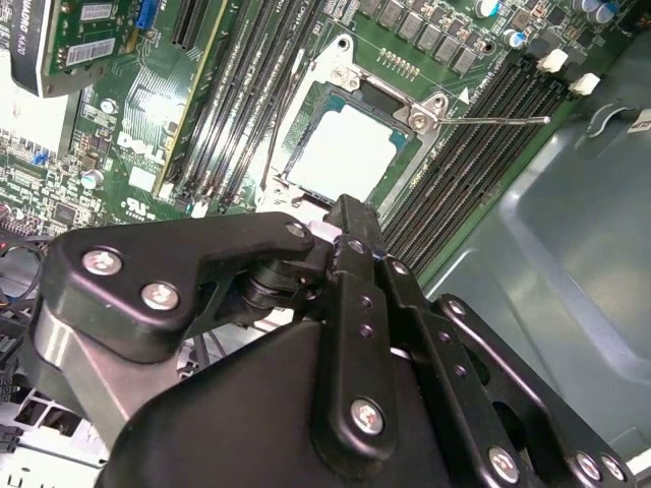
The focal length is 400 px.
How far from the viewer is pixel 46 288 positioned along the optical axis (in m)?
0.067

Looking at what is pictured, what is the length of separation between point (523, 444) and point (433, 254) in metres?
0.167

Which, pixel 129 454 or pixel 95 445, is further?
pixel 95 445

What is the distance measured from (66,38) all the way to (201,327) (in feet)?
0.376

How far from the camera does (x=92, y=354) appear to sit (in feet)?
0.212

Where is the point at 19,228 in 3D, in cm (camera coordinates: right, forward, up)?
(-19.1, 25.0, 0.9)

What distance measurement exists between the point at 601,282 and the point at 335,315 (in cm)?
13.0

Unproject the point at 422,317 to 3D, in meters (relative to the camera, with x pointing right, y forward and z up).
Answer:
(0.024, 0.099, -0.019)

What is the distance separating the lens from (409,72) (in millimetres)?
200

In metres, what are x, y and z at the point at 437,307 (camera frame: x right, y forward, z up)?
(0.034, 0.120, -0.020)

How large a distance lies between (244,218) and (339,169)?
0.399 ft

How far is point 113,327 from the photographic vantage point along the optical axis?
0.064m

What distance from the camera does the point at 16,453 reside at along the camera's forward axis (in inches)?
9.33

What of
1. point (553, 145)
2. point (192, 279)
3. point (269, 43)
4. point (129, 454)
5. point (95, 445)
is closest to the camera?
point (129, 454)

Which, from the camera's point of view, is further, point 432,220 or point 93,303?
point 432,220

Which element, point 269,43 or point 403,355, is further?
point 269,43

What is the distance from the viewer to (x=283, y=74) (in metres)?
0.201

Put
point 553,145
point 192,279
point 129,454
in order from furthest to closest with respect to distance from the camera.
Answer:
point 553,145 > point 192,279 > point 129,454

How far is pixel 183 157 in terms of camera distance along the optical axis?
217mm

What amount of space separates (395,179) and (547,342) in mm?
113

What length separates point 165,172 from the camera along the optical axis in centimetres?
19.4

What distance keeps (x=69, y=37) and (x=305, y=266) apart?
0.383ft

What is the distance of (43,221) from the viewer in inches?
9.80
